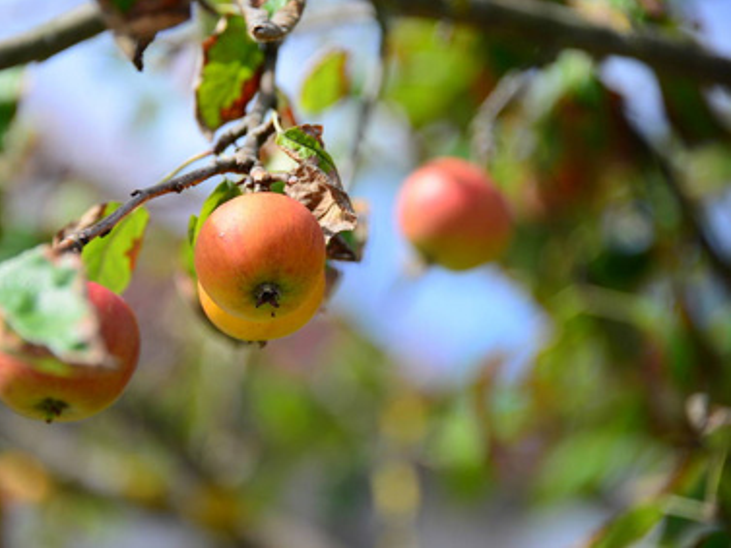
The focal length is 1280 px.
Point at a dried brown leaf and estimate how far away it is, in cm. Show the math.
Pixel: (322, 198)
Edges: (295, 169), (351, 229)
Span in the image = sqrt((351 - 295)**2 + (229 - 169)**2) = 82 px
True span ~ 3.3 cm
Distance = focal length * true span / span in the image = 1280 * 3.3 / 82 = 51.5 cm
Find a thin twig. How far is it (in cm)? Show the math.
Pixel: (150, 194)
Edges: (55, 246), (249, 159)
Span in the image = sqrt((249 - 55)**2 + (246 - 159)**2) = 213 px
True span ~ 8.0 cm
Distance = focal length * true span / span in the image = 1280 * 8.0 / 213 = 48.1 cm
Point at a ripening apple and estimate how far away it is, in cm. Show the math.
Pixel: (78, 376)
Edges: (2, 401), (138, 335)
Span in the image = sqrt((138 - 2)**2 + (401 - 335)**2) = 151 px
True span ~ 5.9 cm
Distance = focal length * true span / span in the image = 1280 * 5.9 / 151 = 50.0 cm
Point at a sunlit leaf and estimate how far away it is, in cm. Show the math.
Pixel: (45, 303)
Edges: (0, 264), (103, 357)
Span in the image = sqrt((103 - 0)**2 + (357 - 264)**2) = 139 px
True span ~ 4.7 cm
Distance = focal length * true span / span in the image = 1280 * 4.7 / 139 = 43.3 cm
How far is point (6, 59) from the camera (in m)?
0.61
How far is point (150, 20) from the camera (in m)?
0.48
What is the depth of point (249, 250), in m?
0.48
